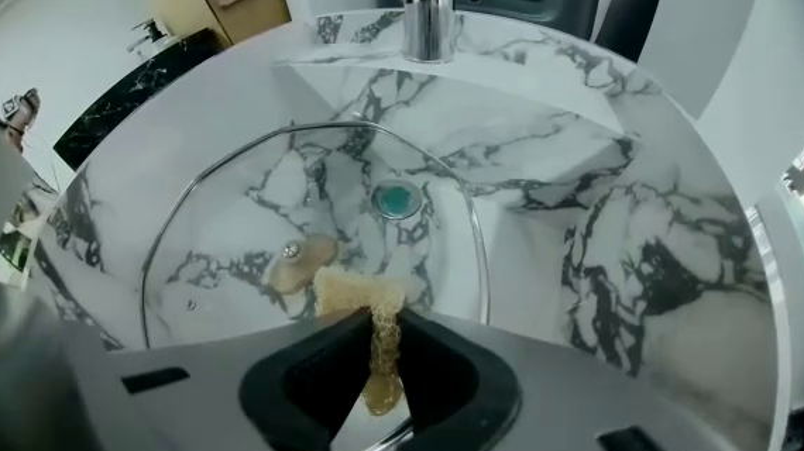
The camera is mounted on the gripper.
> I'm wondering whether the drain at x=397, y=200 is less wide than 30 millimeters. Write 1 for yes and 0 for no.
0
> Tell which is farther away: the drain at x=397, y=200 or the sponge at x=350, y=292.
drain
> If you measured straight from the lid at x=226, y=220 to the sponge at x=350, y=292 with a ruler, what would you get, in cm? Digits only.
23.2
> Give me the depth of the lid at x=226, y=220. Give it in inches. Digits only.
9.5
